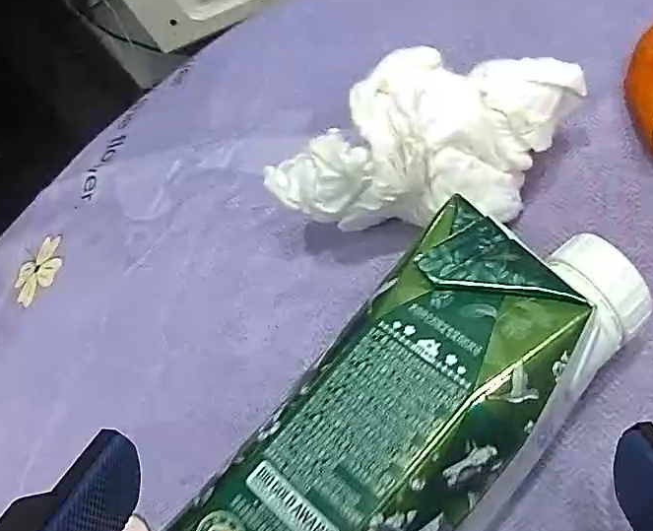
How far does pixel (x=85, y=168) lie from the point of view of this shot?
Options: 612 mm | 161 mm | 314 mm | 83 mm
314 mm
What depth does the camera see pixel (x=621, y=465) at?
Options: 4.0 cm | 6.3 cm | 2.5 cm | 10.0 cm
10.0 cm
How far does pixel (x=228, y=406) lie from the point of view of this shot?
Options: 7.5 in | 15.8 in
7.5 in
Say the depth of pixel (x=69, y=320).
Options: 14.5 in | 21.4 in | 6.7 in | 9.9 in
9.9 in
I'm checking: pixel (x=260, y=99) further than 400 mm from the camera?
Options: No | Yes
No
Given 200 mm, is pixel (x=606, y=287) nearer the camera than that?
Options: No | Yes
Yes
